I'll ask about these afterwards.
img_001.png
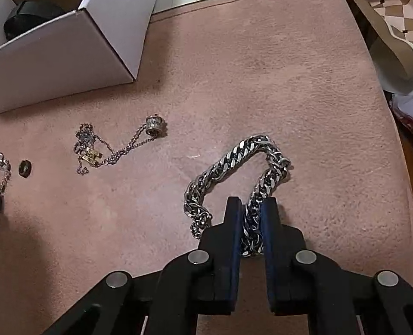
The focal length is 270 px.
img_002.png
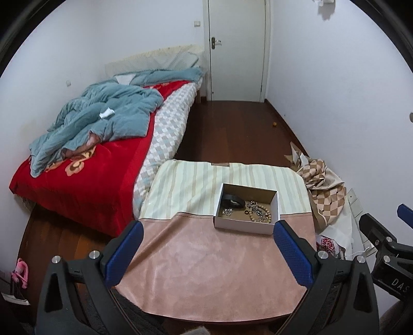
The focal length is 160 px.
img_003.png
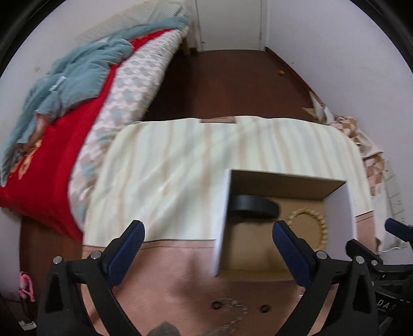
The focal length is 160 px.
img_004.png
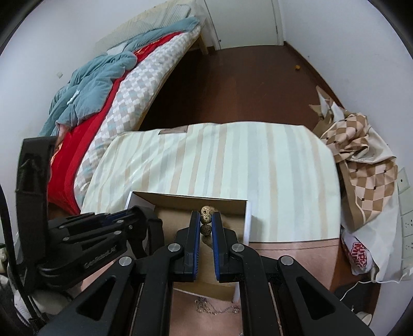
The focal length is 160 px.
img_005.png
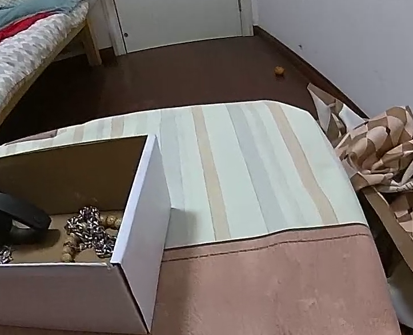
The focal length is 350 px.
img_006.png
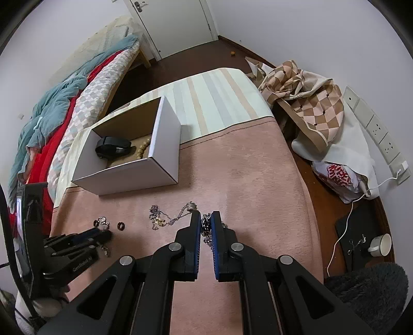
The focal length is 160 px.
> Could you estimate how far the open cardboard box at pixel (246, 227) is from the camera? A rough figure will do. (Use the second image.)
about 41cm
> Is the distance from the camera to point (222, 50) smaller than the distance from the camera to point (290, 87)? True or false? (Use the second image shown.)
false
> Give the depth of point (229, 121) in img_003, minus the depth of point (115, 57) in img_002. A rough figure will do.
-130cm
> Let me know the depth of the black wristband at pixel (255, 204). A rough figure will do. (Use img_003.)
about 18cm
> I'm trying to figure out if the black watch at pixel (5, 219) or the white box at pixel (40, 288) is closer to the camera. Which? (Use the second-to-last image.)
the white box
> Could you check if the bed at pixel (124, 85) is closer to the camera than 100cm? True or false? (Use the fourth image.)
true
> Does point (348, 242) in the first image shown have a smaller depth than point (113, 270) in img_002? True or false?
false
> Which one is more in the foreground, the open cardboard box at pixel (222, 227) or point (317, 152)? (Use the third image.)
the open cardboard box at pixel (222, 227)
